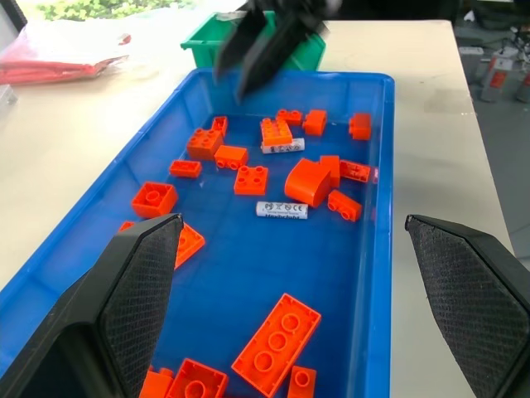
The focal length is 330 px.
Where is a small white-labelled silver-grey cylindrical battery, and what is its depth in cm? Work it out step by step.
Location: (266, 209)
Endpoints: (256, 209), (307, 211)
Size in the image = √((307 − 256)² + (211 − 209)²) = 51 px
True size ≈ 4.3 cm
Depth = focal length × true size ÷ size in the image = 330 × 4.3 ÷ 51 = 27.8 cm
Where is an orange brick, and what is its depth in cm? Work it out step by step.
Location: (302, 376)
Endpoints: (290, 381), (314, 384)
Size in the image = √((314 − 290)² + (384 − 381)²) = 24 px
True size ≈ 1.4 cm
Depth = focal length × true size ÷ size in the image = 330 × 1.4 ÷ 24 = 19.2 cm
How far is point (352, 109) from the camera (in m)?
0.359
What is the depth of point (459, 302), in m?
0.073
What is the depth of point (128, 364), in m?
0.064
